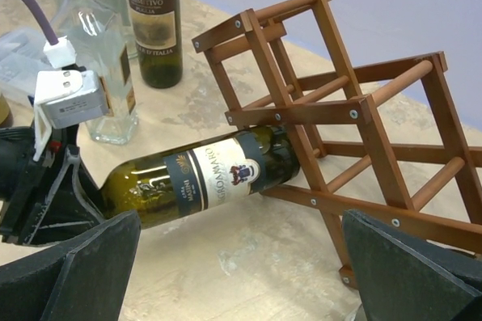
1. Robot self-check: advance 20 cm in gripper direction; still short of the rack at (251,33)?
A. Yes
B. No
A.
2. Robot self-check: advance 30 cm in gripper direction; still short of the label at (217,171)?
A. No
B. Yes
A.
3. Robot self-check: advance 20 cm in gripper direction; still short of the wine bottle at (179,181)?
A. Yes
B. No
B.
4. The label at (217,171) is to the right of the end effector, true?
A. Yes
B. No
B.
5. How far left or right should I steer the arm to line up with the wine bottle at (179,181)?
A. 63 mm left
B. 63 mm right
A.
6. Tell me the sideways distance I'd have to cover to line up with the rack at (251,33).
10 mm right
